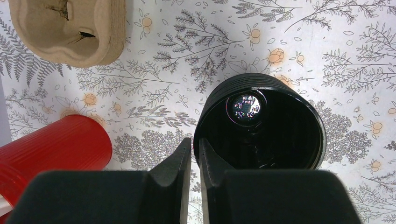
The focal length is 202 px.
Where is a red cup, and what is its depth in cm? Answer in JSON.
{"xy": [51, 150], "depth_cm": 23.7}
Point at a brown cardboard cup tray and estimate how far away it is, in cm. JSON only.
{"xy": [70, 30], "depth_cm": 23.8}
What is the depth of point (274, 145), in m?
0.193
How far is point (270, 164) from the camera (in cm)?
18.0
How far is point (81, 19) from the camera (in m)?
0.233
